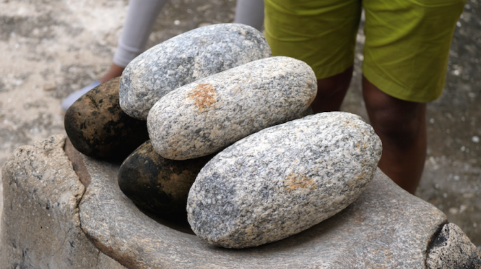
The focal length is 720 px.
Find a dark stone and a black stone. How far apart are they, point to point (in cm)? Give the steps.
Dark stone: pixel (159, 181), depth ~ 121.9 cm
Black stone: pixel (104, 124), depth ~ 128.1 cm
Offset across the image ~ 14.4 cm
Depth offset = 128.1 - 121.9 = 6.2 cm
Distance = sqrt(offset across the image**2 + depth offset**2) = sqrt(14.4**2 + 6.2**2) = 15.7 cm
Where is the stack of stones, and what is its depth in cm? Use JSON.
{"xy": [227, 139], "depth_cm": 119.5}
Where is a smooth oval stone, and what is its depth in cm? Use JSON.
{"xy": [283, 180], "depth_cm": 112.1}
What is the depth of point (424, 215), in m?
1.176
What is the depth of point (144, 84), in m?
1.222
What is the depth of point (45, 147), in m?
1.321
